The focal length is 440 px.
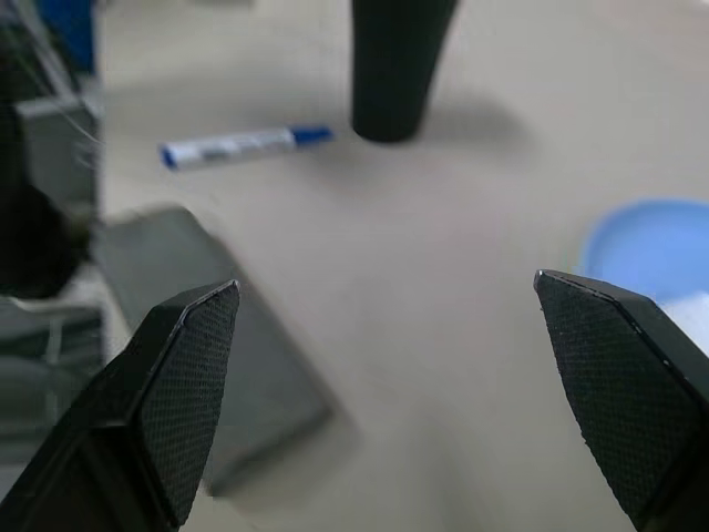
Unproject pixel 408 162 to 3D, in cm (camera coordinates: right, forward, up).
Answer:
(4.5, 33.0, 7.9)

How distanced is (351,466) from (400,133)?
243 mm

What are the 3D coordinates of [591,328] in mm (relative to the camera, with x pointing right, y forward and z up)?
(44, 80, -11)

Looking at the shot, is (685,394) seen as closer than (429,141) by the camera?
Yes

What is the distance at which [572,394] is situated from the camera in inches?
3.42

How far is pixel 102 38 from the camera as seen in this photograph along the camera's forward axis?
43.7 cm

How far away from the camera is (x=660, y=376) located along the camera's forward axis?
62 millimetres

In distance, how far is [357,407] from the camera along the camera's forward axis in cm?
21.2

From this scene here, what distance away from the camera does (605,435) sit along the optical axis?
7.5cm

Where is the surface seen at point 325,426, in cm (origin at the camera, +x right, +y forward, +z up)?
(-1.1, 20.6, -7.5)

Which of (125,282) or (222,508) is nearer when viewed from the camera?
(222,508)

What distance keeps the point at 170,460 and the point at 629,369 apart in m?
0.072

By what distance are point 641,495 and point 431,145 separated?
0.307m

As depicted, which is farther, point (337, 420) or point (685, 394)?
point (337, 420)

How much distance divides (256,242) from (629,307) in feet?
0.752

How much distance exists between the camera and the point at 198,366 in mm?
76

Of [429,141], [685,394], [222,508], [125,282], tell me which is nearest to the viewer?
[685,394]

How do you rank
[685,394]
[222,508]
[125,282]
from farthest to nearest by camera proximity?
[125,282] → [222,508] → [685,394]

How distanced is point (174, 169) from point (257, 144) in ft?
0.207

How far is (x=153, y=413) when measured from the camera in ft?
0.199

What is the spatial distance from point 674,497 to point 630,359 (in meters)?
0.019

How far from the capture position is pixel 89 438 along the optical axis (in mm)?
54

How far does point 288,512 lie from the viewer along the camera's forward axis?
0.182m
